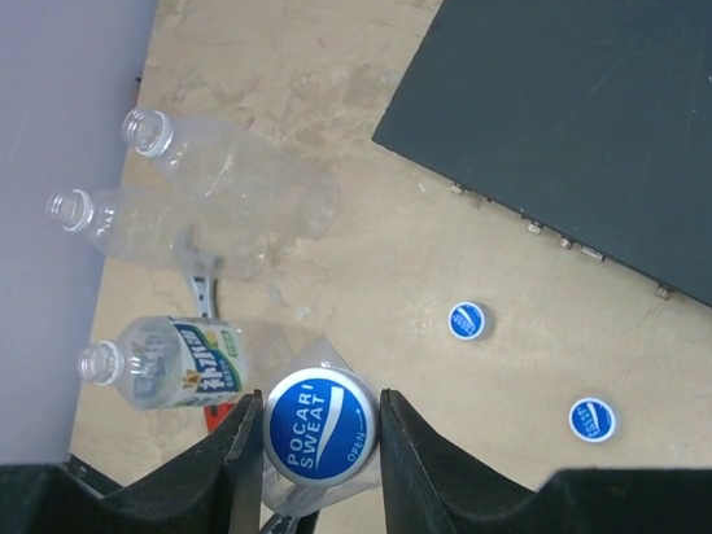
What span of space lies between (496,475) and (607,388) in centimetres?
34.2

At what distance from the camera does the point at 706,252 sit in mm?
332

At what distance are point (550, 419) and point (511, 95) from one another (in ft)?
0.76

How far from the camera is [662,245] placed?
13.56 inches

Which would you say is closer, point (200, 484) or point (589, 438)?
point (200, 484)

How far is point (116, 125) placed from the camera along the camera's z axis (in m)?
0.72

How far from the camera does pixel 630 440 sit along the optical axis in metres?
0.38

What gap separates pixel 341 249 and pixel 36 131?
0.41 meters

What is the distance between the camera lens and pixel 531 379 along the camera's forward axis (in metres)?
0.42

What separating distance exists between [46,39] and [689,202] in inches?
26.24

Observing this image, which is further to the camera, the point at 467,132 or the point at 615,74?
the point at 467,132

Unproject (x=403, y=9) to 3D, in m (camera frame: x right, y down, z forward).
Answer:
(0.043, -0.233, 0.513)

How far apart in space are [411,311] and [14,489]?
0.45 meters

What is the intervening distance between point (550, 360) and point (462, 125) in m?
0.18

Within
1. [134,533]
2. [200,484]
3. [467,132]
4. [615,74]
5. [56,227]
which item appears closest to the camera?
[134,533]

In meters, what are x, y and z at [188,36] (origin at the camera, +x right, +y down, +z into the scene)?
(-0.203, -0.278, 0.672)

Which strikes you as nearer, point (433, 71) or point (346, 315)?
point (433, 71)

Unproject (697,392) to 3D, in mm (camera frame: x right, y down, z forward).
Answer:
(216, 80, 363)

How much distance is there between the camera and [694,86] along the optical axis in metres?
0.35

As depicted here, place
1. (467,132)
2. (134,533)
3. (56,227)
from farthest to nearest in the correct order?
(56,227) → (467,132) → (134,533)

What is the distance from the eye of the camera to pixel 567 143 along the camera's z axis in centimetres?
38.0

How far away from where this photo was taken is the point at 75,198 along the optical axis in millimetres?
404

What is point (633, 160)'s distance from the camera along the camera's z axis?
0.36m
